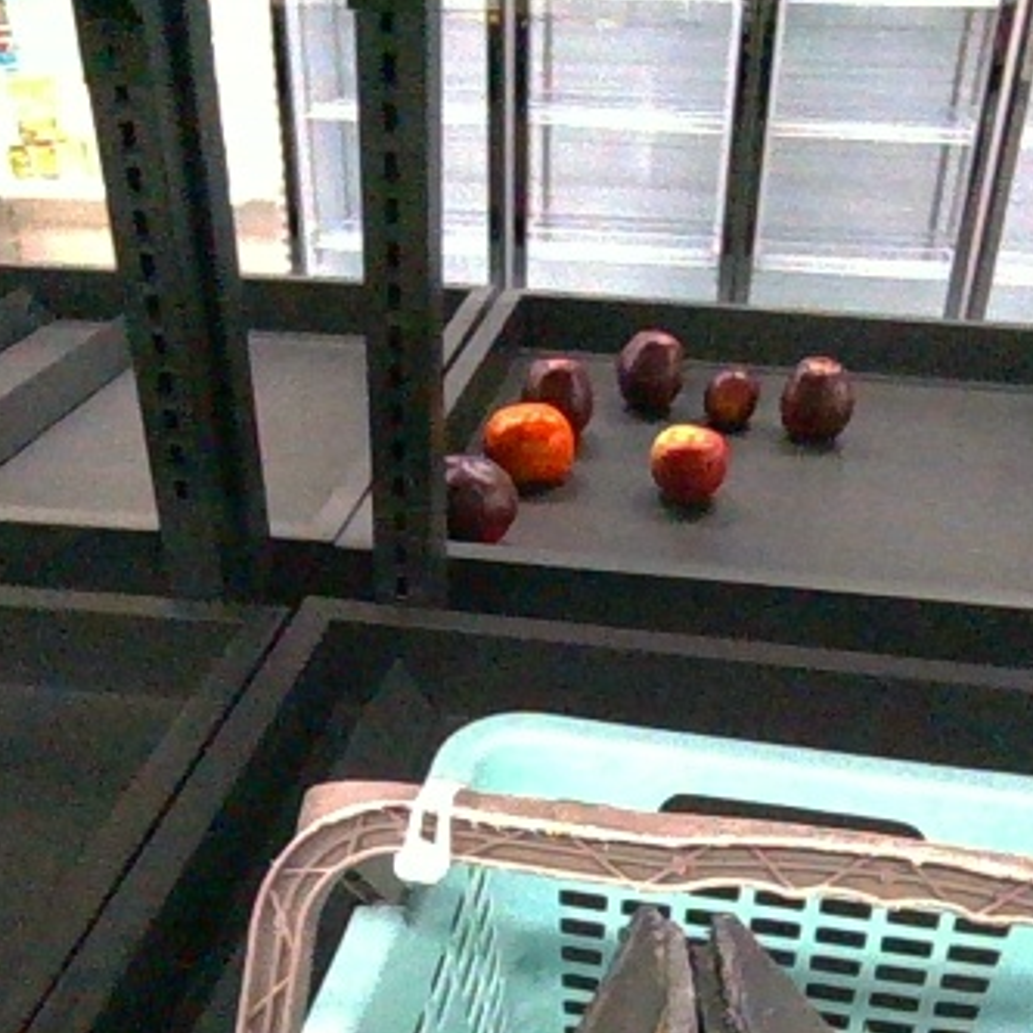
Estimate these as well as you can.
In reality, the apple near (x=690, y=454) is 7.5 cm wide.
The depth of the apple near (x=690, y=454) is 119.8 cm.
